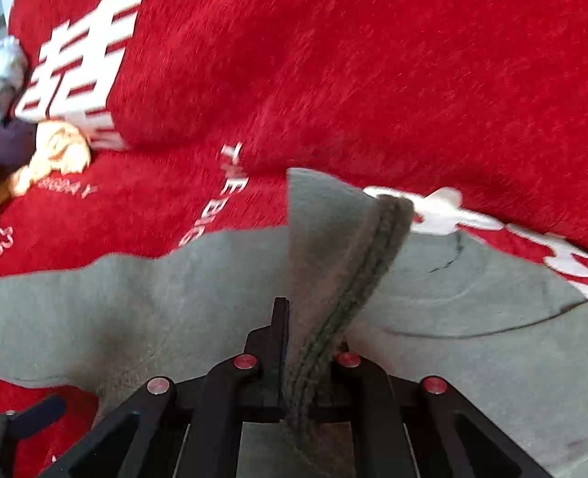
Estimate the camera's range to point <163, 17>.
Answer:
~23.2 centimetres
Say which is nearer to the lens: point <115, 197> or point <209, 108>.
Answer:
point <209, 108>
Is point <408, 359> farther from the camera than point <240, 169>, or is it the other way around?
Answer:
point <240, 169>
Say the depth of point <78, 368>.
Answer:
~15.4 centimetres
